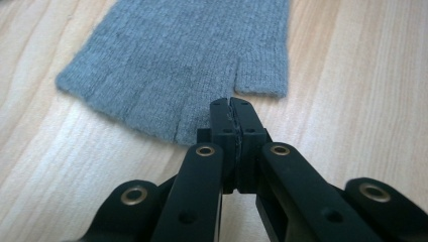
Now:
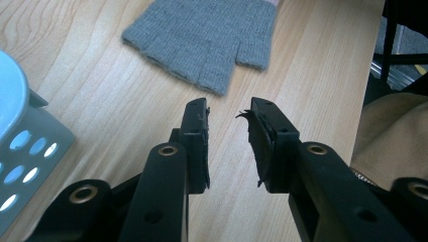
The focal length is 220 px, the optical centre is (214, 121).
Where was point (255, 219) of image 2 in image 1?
out of view
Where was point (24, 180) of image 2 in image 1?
out of view
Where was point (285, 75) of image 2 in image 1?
[312, 99]
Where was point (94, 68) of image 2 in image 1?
[12, 133]
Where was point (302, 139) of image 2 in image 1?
hidden
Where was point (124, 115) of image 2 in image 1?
[56, 206]
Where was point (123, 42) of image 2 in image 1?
[57, 89]
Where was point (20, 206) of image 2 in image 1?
out of view
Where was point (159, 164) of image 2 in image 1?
on the gripper
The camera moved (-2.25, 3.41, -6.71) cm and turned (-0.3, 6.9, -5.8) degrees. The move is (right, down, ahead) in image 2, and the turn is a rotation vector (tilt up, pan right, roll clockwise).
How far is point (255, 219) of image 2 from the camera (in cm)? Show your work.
In image 1: out of view, so can't triangulate
Estimated depth ≈ 15.6 cm
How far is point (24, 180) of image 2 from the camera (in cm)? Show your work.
In image 1: out of view, so can't triangulate
Estimated depth ≈ 11.2 cm
